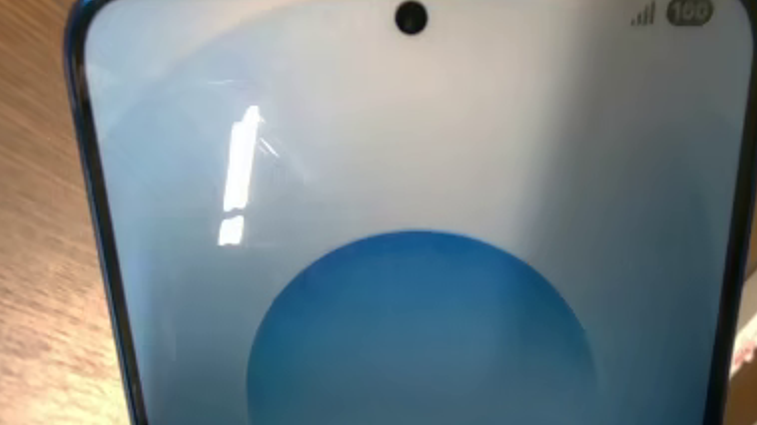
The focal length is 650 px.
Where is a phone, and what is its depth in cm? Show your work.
Position in the image: (420, 154)
Opposite edges: (112, 312), (736, 312)
Span in pixels = 736 − 112 = 624 px
Physical span ≈ 7.6 cm
Depth = focal length × physical span ÷ span in pixels = 650 × 7.6 ÷ 624 = 7.9 cm
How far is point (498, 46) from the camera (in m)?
0.070
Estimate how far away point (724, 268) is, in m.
0.076
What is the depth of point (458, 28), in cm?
7.0
